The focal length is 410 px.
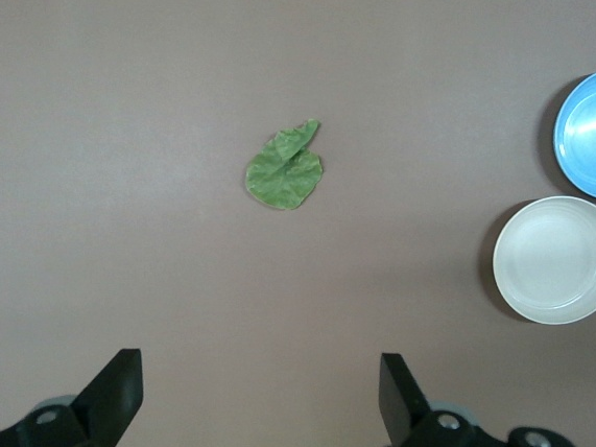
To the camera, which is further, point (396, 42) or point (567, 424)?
point (567, 424)

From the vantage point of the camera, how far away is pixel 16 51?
1.967ft

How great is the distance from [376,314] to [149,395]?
391 mm

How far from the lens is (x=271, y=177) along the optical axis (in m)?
0.622

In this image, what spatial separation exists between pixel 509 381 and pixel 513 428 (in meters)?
0.080

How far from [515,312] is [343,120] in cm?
41.0

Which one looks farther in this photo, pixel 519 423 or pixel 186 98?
pixel 519 423

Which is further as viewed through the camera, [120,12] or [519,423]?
[519,423]

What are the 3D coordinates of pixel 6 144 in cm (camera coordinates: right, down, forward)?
(-45.4, -12.3, 61.1)

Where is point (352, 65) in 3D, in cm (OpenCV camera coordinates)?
(8.2, -24.1, 61.4)

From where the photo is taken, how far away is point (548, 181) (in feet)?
2.086

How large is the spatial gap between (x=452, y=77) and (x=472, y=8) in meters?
0.106

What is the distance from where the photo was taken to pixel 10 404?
0.649 meters

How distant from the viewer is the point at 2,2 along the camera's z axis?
0.593 metres

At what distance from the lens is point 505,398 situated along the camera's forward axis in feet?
2.185

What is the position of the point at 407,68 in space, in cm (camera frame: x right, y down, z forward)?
(16.6, -23.6, 61.6)

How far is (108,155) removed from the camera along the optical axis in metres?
0.617

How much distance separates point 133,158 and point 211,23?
0.237 meters

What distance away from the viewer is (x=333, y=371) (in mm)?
656

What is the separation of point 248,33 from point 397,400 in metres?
0.599

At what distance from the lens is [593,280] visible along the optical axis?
0.639 metres
